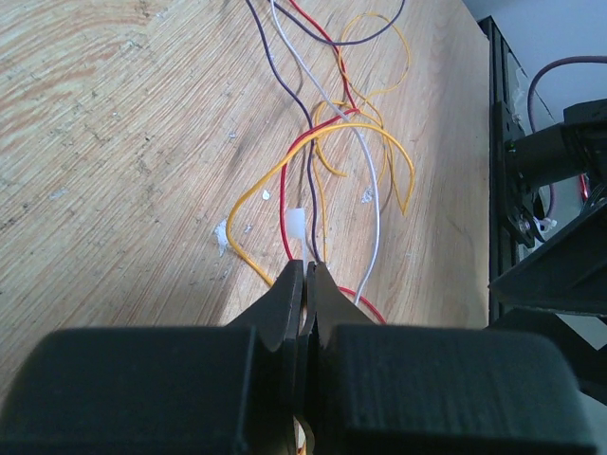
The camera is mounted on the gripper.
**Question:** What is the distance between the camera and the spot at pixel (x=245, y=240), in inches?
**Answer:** Approximately 7.0 inches.

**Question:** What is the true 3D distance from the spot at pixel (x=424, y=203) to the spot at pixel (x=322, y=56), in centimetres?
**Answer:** Approximately 13.7 centimetres.

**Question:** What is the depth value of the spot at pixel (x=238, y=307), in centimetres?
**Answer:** Approximately 16.6 centimetres.

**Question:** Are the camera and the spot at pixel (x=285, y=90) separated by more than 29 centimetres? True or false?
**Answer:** False.

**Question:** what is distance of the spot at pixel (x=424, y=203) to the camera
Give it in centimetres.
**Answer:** Approximately 30.0 centimetres.

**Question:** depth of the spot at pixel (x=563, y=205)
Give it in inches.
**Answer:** Approximately 23.1 inches.

